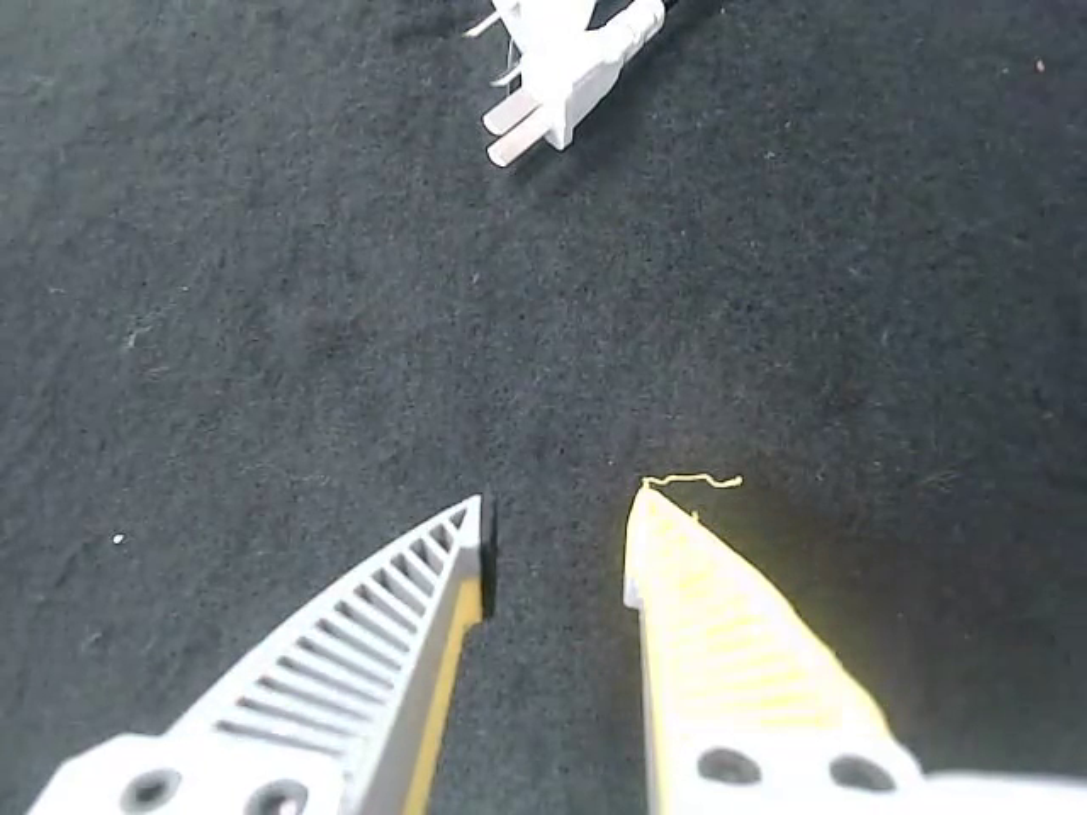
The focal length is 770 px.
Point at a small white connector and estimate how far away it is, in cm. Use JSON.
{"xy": [568, 72], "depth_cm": 17.3}
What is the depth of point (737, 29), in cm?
18.6
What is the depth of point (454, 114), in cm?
19.5
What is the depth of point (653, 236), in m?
0.173
